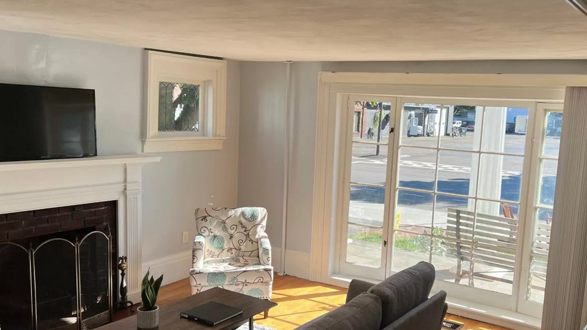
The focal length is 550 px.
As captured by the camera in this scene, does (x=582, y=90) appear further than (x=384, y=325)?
Yes

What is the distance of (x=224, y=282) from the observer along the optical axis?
4.44 m

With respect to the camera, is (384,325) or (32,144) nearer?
(384,325)

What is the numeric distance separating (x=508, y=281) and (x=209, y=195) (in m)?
2.97

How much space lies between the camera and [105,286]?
175 inches

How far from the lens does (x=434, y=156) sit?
4.81 meters

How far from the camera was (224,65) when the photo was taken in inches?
218

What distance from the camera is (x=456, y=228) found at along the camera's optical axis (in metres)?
4.75

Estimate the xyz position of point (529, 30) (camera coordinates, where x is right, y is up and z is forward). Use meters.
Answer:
(1.07, 0.62, 2.47)

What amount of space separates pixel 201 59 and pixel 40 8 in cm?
267

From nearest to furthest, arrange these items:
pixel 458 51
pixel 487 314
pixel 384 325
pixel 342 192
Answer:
1. pixel 384 325
2. pixel 458 51
3. pixel 487 314
4. pixel 342 192

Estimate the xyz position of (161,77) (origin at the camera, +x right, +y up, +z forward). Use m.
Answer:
(-1.19, 0.78, 5.07)

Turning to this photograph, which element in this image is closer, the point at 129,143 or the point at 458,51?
the point at 458,51

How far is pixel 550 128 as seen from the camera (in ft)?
14.0

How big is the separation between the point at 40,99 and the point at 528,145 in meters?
3.68

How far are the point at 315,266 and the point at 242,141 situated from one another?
60.1 inches

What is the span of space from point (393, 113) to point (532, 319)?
214 cm

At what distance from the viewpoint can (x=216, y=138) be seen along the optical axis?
5.57 meters

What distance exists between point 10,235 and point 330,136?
111 inches

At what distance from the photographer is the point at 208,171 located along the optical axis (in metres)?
5.59

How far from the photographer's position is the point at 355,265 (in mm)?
5406

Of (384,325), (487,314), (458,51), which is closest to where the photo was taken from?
(384,325)

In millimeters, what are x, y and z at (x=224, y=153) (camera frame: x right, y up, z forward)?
(-706, 113, 5752)
